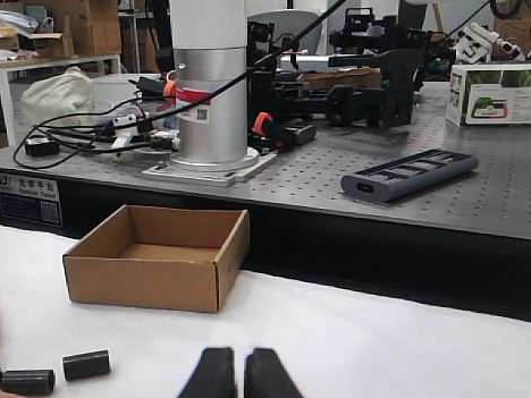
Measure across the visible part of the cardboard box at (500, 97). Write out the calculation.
True size ≈ 9.4 cm
Opposite edges: (500, 65), (500, 125)
Size in pixels = 125 - 65 = 60 px
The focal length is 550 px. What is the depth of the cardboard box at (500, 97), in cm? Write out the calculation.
Depth = focal length * true size / size in pixels = 550 * 9.4 / 60 = 86.2 cm
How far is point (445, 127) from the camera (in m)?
0.947
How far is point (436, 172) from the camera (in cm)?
66.1
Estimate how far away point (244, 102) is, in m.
0.713
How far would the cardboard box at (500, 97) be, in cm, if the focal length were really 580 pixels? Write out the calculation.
Depth = focal length * true size / size in pixels = 580 * 9.4 / 60 = 90.9 cm
